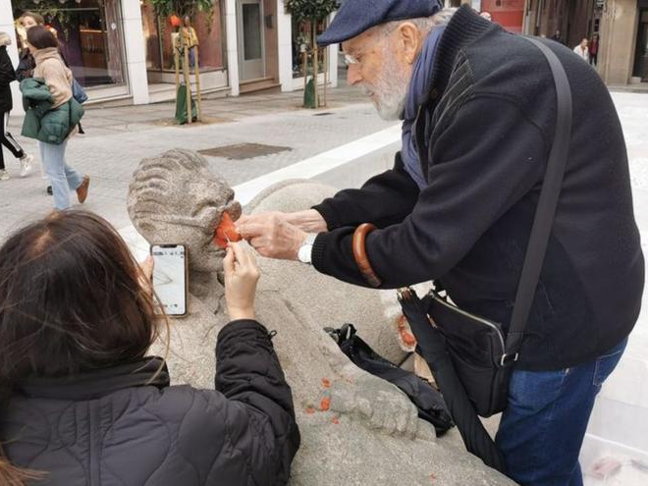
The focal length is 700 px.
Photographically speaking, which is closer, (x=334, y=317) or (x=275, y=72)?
(x=334, y=317)

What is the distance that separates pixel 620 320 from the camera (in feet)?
6.22

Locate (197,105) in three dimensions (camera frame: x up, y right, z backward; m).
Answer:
(2.61, -2.39, -13.15)

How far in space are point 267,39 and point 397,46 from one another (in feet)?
63.6

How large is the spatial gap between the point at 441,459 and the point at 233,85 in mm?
17467

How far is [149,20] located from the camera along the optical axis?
59.8 ft

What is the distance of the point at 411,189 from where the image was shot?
2.44m

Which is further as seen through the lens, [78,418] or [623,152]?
[623,152]

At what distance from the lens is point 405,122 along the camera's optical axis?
86.1 inches

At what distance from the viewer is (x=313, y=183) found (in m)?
4.21

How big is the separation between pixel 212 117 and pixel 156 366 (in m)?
13.2

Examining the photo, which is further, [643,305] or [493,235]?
[643,305]

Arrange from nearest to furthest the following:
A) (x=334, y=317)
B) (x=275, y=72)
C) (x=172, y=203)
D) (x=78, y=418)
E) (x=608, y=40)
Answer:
(x=78, y=418), (x=172, y=203), (x=334, y=317), (x=275, y=72), (x=608, y=40)

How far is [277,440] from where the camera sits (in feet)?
5.18

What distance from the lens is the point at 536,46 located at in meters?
1.77

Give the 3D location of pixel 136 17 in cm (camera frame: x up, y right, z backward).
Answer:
(505, -418, -1545)

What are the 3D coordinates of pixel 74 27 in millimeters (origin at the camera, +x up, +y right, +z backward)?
(4827, -5608, -15440)

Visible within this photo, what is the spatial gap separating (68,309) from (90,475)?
0.32 m

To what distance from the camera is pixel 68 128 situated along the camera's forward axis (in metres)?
6.62

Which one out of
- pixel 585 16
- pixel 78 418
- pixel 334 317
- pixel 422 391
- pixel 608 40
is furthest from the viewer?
pixel 585 16

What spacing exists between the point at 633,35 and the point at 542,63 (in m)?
26.1

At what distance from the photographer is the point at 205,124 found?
43.2ft

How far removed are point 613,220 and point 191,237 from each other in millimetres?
1289
